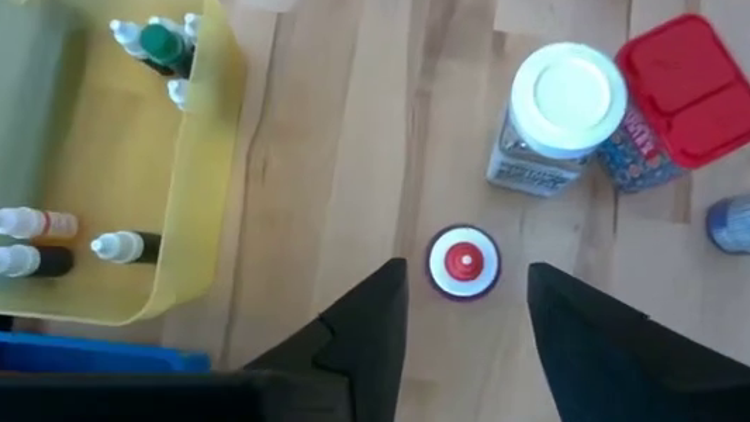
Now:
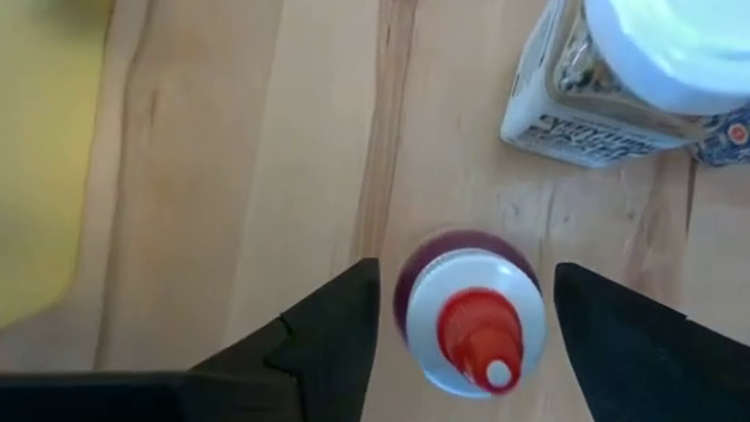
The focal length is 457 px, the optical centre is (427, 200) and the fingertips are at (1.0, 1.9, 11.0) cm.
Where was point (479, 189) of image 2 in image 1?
[474, 211]
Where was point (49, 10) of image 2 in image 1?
[218, 116]
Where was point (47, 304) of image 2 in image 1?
[196, 295]
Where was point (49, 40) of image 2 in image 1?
[216, 132]
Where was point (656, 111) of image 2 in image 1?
[550, 158]
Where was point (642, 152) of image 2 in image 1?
[561, 182]
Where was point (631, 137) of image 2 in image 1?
[550, 172]
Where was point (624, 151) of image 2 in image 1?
[553, 182]
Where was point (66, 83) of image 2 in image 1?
[219, 156]
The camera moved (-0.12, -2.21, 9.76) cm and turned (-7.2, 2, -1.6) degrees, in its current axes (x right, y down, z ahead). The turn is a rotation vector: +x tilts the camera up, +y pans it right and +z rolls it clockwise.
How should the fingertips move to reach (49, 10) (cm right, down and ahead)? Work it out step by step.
Same point in image 1: (218, 116)
Lens distortion: small
With the camera's turn undone = (218, 116) rotated by (7.2, -2, 1.6) degrees = (194, 46)
Disparity in x = 194 - 49 = 145 px
Pixels from centre = 194 - 427 = -233 px
Depth = (focal length * move right - pixels from centre * move ahead) / disparity = (457 * (-0.12) - (-233) * 9.76) / 145 = (-54.84 - (-2274.08)) / 145 = 2219.24 / 145 = 15.3 cm
Right of the camera ≈ -12.8 cm
Down from the camera ≈ -6.4 cm
Offset = (right, down, depth) - fingertips = (-12.8, -6.4, 15.3) - (1.0, 1.9, 11.0) = (-13.8, -8.3, 4.3) cm
If I closed now, would that point be between the fingertips? no
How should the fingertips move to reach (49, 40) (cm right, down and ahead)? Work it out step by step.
Same point in image 1: (216, 132)
Lens distortion: small
With the camera's turn undone = (216, 132) rotated by (7.2, -2, 1.6) degrees = (193, 64)
Disparity in x = 193 - 49 = 144 px
Pixels from centre = 193 - 427 = -234 px
Depth = (focal length * move right - pixels from centre * move ahead) / disparity = (457 * (-0.12) - (-234) * 9.76) / 144 = (-54.84 - (-2283.84)) / 144 = 2229 / 144 = 15.5 cm
Right of the camera ≈ -13.0 cm
Down from the camera ≈ -5.5 cm
Offset = (right, down, depth) - fingertips = (-13.0, -5.5, 15.5) - (1.0, 1.9, 11.0) = (-14.0, -7.4, 4.5) cm
If I closed now, would that point be between the fingertips? no
